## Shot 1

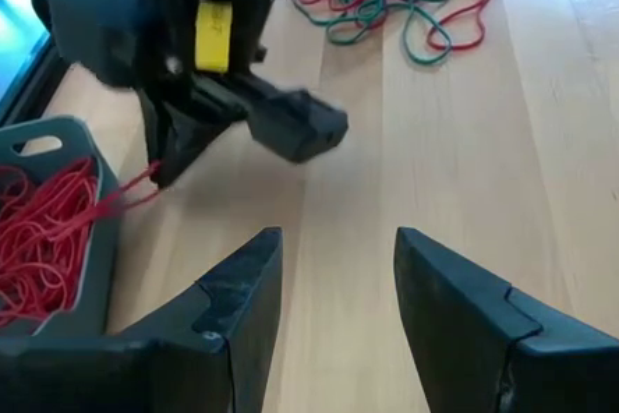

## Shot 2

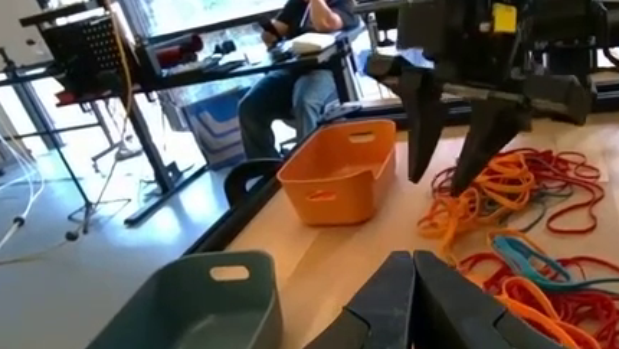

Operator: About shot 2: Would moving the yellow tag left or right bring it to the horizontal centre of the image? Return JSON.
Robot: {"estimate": "left"}
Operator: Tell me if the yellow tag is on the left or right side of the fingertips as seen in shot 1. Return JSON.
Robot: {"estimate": "left"}
